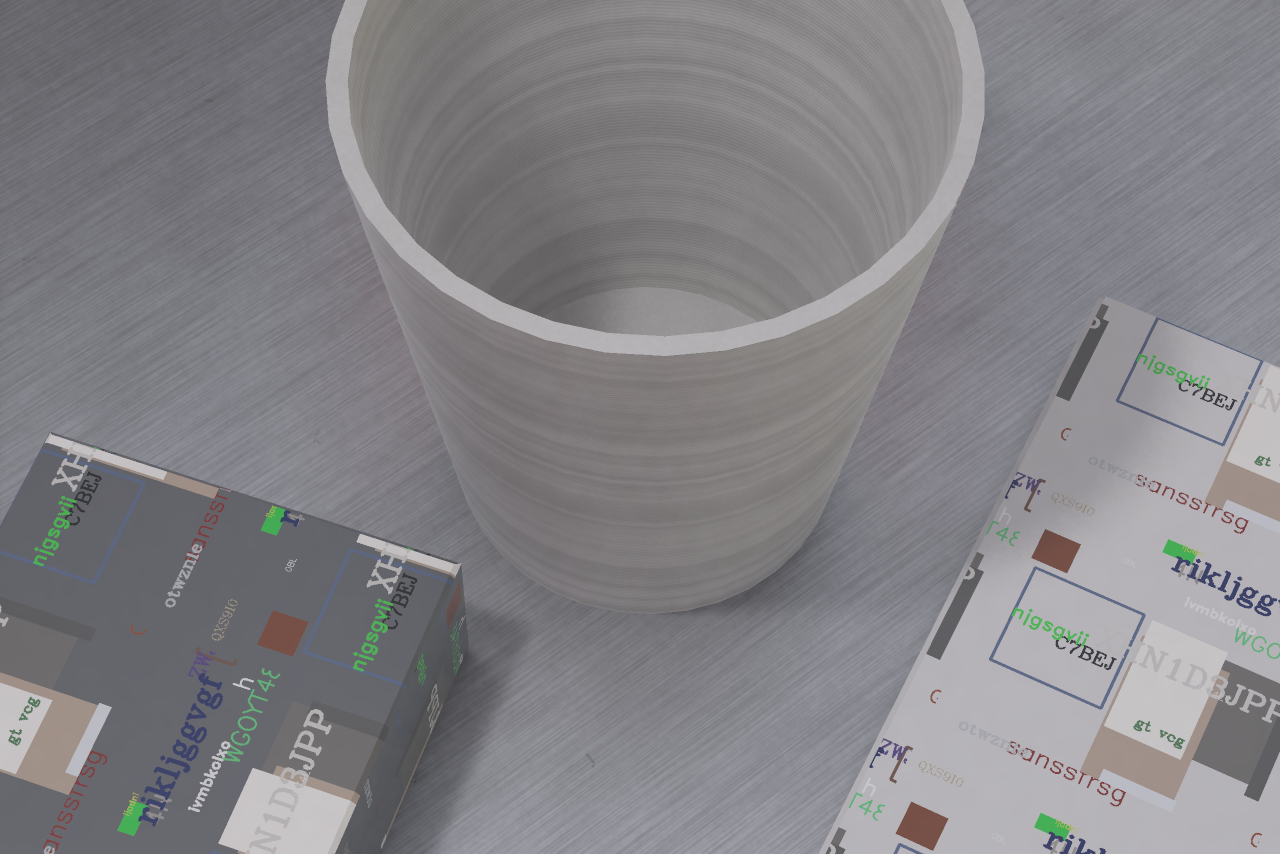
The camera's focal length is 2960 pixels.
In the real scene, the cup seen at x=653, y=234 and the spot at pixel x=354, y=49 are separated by 3.7 inches, point to point.
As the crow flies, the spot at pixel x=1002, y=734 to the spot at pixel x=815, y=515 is 1.9 inches.
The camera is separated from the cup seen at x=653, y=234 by 19.3 inches.
